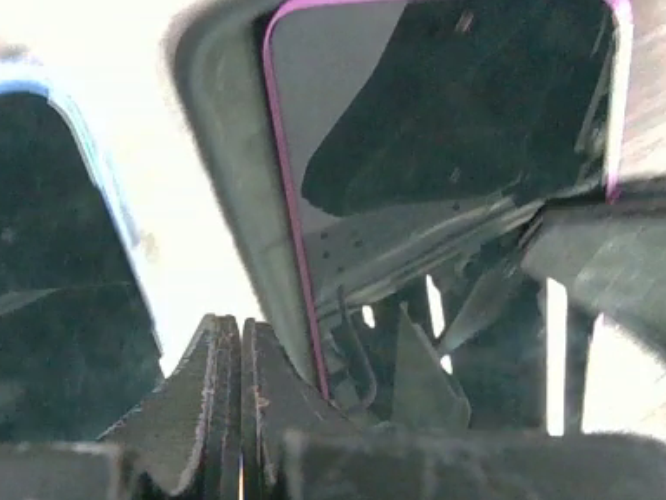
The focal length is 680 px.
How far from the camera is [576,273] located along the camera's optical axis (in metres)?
0.15

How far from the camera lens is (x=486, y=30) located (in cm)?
13.7

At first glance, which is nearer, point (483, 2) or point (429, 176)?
point (483, 2)

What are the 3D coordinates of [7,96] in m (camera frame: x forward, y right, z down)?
(0.124, -0.062, -0.030)

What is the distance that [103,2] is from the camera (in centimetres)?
13.6

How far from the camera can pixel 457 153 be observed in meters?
0.15

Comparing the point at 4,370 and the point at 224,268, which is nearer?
the point at 4,370

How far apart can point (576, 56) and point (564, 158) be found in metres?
0.02

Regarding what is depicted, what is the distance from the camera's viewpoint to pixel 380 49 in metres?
0.15

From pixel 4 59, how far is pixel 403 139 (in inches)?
3.40

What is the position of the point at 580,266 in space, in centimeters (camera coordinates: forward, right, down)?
(14.6, 5.0, 0.3)

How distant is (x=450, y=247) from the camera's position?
0.16 m

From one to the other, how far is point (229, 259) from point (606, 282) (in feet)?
0.29

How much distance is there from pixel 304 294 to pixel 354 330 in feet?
0.06

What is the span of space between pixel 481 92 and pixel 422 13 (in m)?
0.02

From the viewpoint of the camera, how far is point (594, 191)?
0.15 meters

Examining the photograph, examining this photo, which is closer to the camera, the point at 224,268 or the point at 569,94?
the point at 569,94

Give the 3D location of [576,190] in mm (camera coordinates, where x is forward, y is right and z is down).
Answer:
(150, 51, -13)

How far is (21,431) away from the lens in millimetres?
158

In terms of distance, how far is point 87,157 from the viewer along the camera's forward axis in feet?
0.46

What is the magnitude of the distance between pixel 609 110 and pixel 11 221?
12.2cm
